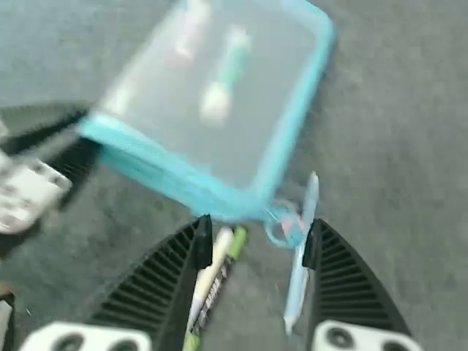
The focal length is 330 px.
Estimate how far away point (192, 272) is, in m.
0.113
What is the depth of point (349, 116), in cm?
30.1
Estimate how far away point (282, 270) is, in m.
0.291
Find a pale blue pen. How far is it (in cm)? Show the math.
Position in the image: (300, 273)
Opposite edges: (289, 334), (317, 176)
Apparent size = √((317 − 289)² + (334 − 176)²) = 160 px
Physical size ≈ 14.1 cm
Distance = focal length × physical size / apparent size = 330 × 14.1 / 160 = 29.1 cm
